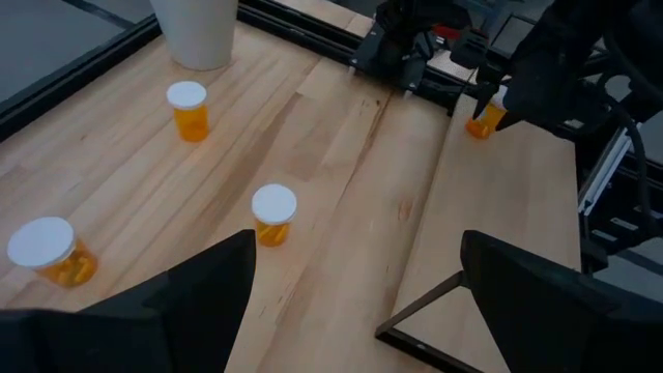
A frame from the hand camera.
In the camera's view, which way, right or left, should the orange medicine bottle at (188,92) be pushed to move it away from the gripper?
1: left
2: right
1
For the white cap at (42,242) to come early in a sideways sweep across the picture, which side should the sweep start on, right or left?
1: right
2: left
2
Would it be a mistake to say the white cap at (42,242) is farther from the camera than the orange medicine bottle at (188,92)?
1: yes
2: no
1
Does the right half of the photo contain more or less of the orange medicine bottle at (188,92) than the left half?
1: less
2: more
1
